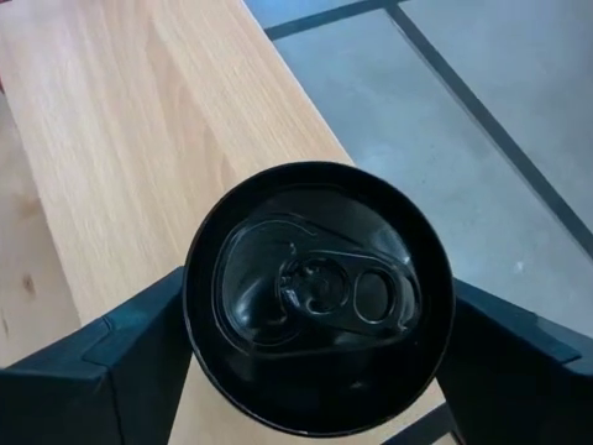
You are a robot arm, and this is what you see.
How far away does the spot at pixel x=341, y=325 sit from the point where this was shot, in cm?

8.2cm.

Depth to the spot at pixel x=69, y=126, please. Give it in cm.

25.1cm.

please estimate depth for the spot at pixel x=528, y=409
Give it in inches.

2.6in.

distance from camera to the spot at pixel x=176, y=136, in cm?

25.6cm.

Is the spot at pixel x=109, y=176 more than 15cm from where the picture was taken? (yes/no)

Yes.

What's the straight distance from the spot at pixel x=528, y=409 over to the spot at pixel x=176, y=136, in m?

0.238m.

